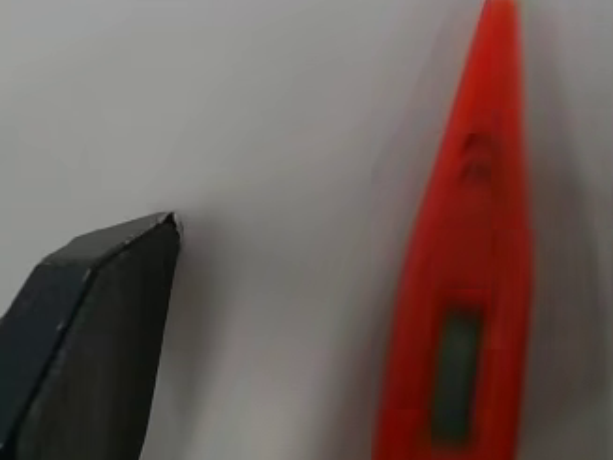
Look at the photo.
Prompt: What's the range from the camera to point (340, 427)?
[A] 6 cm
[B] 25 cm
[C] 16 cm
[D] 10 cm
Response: D

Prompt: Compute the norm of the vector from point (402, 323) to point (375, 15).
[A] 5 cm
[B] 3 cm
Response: A

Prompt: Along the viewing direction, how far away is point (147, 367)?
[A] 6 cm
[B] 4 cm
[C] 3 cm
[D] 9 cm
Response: D

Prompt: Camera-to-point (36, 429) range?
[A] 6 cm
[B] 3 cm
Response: A

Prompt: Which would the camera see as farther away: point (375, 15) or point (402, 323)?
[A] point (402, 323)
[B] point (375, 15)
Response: B

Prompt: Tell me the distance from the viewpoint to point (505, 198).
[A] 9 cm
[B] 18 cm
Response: A

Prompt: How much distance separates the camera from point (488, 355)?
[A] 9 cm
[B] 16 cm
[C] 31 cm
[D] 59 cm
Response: A

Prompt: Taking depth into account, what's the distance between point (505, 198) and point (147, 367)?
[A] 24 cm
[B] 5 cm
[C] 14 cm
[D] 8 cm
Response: B

